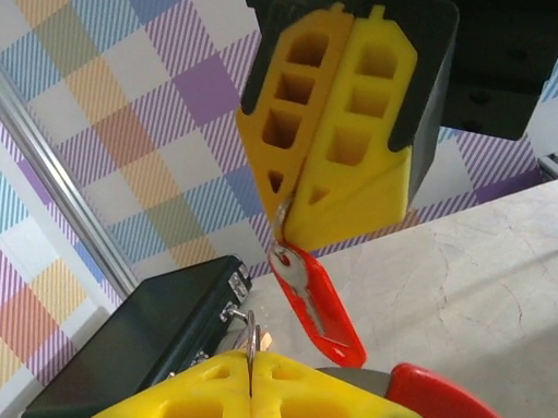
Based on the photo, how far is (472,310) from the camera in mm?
419

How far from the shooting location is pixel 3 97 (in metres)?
0.70

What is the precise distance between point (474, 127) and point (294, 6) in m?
0.08

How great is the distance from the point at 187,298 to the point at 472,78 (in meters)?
0.49

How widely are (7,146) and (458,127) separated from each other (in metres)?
0.77

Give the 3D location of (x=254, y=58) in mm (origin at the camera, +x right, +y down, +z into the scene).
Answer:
(-7, -43, 123)

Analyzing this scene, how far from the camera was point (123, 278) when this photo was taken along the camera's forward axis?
0.82 meters

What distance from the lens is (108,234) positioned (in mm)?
808

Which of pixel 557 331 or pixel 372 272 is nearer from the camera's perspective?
pixel 557 331

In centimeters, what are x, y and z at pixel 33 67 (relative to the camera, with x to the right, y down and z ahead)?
(-41.8, -24.2, 70.0)

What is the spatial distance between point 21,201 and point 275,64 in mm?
723

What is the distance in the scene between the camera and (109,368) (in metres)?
0.49

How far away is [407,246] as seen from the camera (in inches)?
22.65

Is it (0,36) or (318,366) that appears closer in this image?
(318,366)

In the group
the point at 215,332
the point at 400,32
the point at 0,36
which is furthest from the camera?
the point at 0,36

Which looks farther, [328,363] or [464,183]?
[464,183]

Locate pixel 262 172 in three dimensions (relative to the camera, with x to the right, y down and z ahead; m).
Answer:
(-0.005, -0.010, 0.117)

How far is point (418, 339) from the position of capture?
1.360 feet

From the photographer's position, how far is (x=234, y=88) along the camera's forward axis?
66.5cm

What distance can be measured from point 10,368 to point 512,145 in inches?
30.81

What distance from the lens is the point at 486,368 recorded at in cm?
35.3

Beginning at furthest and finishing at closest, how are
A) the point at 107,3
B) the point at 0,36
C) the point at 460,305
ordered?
the point at 0,36 → the point at 107,3 → the point at 460,305

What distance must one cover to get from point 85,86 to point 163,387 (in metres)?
0.74
